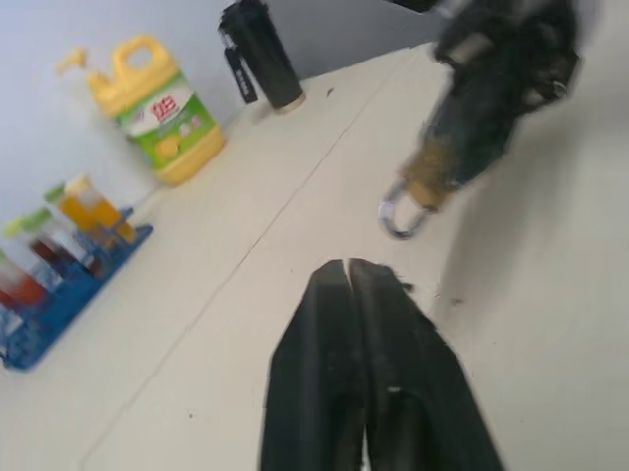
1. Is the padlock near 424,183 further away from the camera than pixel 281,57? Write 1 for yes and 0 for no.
0
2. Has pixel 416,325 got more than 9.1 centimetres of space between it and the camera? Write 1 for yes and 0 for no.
0
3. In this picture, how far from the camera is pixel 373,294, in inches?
2.9 inches
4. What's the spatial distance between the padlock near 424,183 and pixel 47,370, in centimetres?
45.8 centimetres
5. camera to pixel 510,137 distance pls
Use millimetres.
168 millimetres
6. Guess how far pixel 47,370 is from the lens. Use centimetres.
42.4 centimetres
